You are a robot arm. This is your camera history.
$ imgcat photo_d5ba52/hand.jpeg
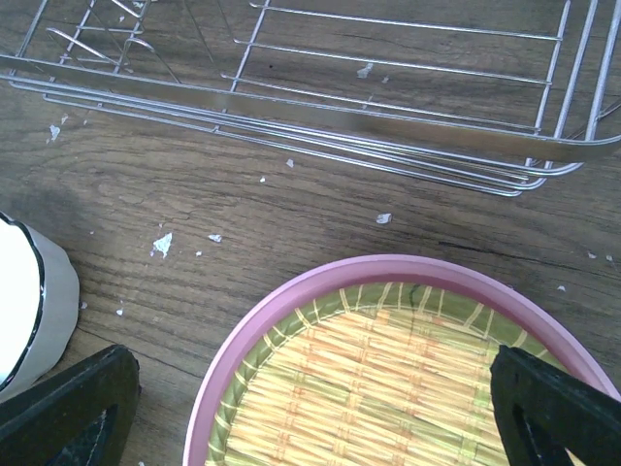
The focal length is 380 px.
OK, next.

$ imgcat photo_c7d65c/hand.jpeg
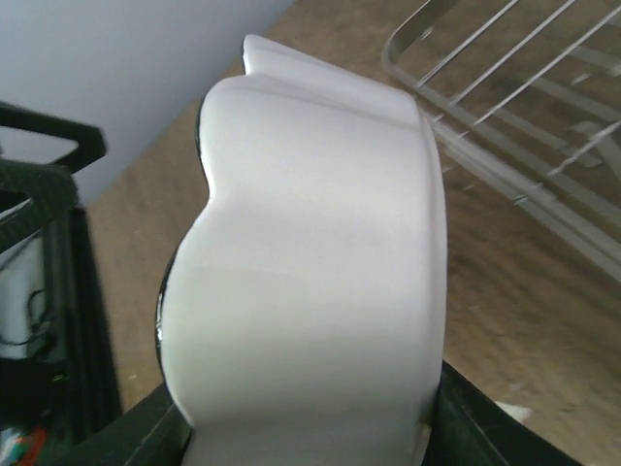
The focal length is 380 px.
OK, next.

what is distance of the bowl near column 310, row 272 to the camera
approx. 2.5 inches

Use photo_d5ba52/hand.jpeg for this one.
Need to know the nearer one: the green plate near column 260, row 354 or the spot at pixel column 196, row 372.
the green plate near column 260, row 354

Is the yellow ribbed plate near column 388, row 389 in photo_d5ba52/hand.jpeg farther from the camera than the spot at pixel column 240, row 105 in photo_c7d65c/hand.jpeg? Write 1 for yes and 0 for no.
1

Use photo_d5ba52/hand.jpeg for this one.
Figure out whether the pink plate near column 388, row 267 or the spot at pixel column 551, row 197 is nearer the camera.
the pink plate near column 388, row 267

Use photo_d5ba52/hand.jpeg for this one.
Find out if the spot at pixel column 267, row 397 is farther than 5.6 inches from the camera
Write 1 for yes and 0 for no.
1

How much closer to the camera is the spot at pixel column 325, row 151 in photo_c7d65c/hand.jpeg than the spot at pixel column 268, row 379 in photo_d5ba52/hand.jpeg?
4.8 inches

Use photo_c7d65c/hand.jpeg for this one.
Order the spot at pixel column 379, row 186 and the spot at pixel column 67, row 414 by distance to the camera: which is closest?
the spot at pixel column 379, row 186

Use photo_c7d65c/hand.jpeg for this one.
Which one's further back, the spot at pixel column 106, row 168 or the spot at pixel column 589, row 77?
the spot at pixel column 106, row 168

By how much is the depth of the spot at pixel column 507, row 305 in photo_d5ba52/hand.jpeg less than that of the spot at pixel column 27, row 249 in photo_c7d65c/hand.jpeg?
15.6 inches

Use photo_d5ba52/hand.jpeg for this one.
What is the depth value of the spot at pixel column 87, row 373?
approx. 3.0 inches

